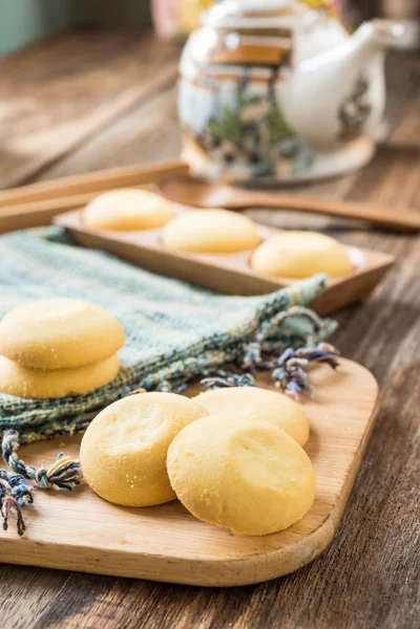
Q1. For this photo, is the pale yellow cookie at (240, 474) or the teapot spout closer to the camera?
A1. the pale yellow cookie

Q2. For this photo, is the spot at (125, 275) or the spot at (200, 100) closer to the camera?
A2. the spot at (125, 275)

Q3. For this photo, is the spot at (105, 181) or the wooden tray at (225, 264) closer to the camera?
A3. the wooden tray at (225, 264)

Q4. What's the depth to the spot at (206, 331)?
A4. ~22.4 inches

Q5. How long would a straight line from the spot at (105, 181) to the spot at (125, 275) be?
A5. ~4.5 inches

